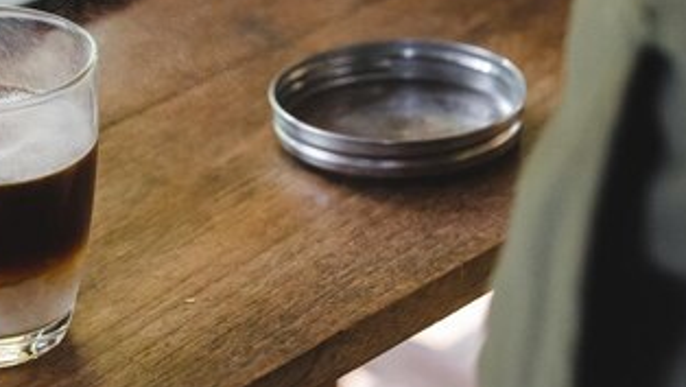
[request] Next: overall length of the metal jar lid. Roughly is fine.
[reply] That's around 9 cm.
[request] Depth estimate for the metal jar lid, please. Roughly is fine.
[reply] Around 119 cm.
